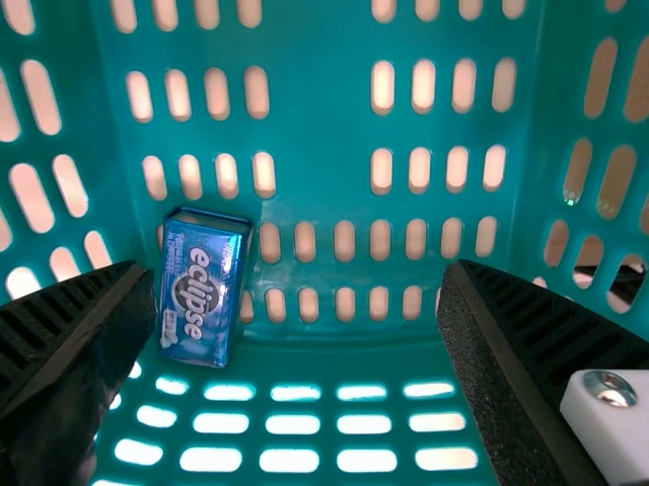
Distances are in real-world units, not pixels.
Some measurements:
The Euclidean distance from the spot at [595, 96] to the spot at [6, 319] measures 7 inches.
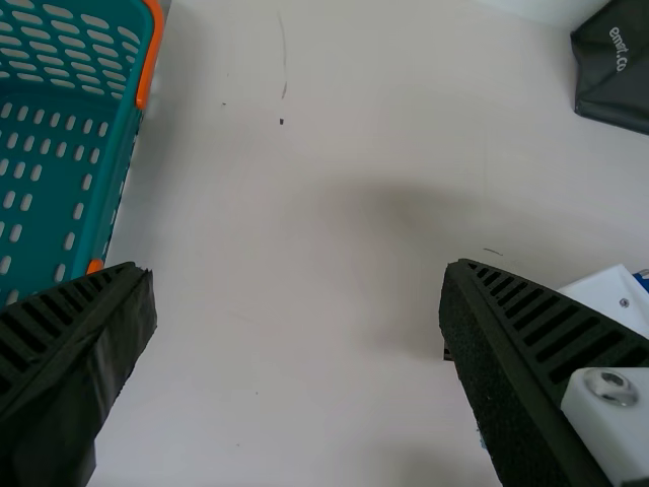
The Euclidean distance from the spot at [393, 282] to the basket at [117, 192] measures 10 inches.
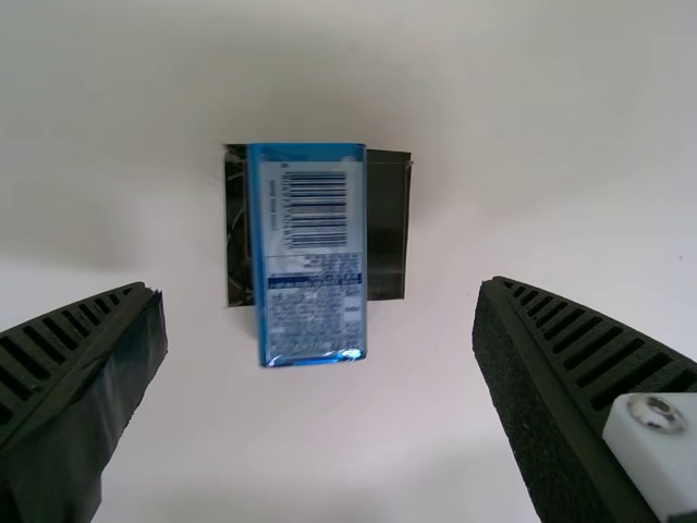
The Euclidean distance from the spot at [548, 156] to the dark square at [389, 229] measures 3 inches.
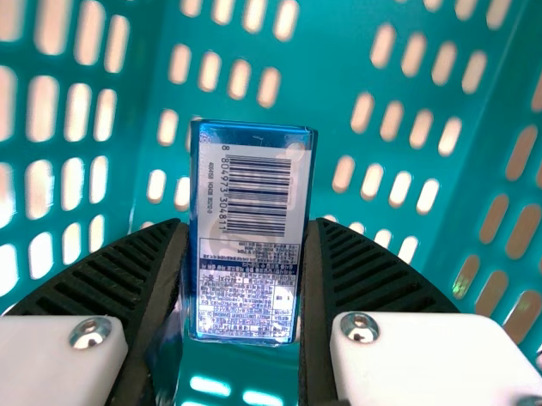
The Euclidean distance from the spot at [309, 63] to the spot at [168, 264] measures 6 inches.
